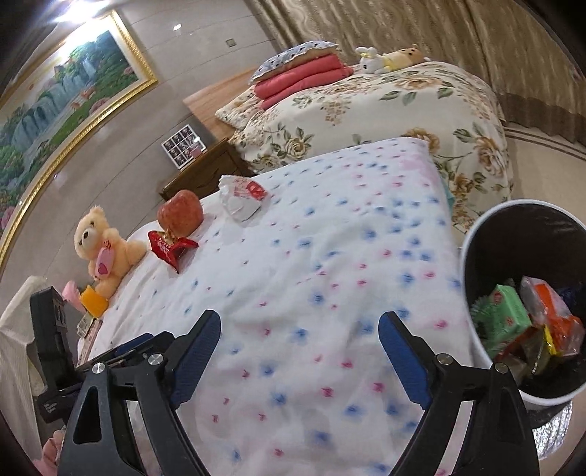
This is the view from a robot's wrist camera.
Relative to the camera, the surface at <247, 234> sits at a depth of 0.29 m.
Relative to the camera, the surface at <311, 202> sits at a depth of 0.27 m.
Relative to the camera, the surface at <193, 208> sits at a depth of 0.38 m.
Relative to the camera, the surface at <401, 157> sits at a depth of 0.25 m.
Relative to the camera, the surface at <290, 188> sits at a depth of 0.32 m.
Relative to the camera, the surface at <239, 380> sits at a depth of 0.15 m.
